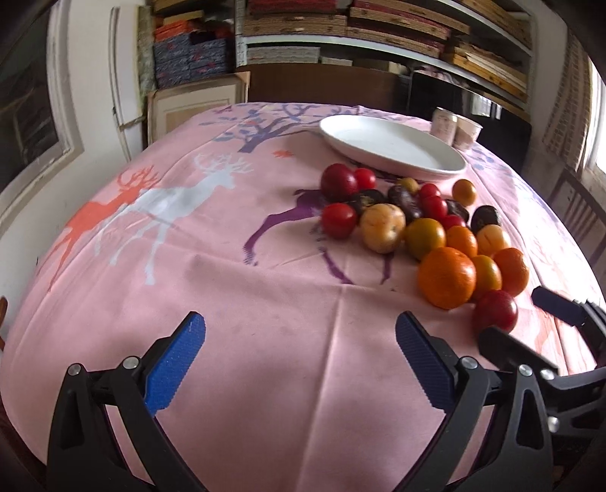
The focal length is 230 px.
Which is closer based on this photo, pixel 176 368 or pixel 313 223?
pixel 176 368

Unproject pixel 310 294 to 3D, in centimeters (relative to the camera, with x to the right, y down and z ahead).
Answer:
(0.7, 3.1, 15.9)

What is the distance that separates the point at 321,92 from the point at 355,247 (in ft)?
3.86

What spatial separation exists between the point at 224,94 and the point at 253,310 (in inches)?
50.25

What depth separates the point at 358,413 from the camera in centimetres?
10.0

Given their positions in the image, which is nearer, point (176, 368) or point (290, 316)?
point (176, 368)

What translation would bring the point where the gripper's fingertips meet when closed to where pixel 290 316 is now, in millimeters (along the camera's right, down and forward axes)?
(-6, 8, 16)

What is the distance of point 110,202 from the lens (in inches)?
8.94

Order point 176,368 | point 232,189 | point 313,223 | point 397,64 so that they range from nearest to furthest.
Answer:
point 176,368
point 313,223
point 232,189
point 397,64

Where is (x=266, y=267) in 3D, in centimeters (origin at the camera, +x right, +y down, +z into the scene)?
(-2.5, 1.3, 17.5)

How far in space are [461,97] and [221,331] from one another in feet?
4.75

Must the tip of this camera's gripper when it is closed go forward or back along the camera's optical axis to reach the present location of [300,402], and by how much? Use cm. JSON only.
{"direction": "back", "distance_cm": 2.4}

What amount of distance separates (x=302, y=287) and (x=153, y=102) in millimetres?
1513

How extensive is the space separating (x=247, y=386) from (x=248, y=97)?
1.33m

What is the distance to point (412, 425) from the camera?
0.09 m

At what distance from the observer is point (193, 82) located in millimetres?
979

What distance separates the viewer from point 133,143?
105.0 cm

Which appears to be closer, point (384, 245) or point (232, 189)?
point (384, 245)

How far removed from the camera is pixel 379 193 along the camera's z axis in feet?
0.72

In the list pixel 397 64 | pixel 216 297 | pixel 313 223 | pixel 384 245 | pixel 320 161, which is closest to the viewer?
pixel 216 297

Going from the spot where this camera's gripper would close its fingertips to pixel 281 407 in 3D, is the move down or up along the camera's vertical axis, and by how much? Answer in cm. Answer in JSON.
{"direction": "down", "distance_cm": 5.0}

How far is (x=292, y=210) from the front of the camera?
0.748 feet

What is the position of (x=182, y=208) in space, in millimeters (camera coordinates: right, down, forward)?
(-126, -44, 225)

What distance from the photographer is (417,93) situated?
885mm

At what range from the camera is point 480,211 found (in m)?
0.20

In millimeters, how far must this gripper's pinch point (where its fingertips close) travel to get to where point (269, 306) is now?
28

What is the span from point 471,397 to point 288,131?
1.482ft
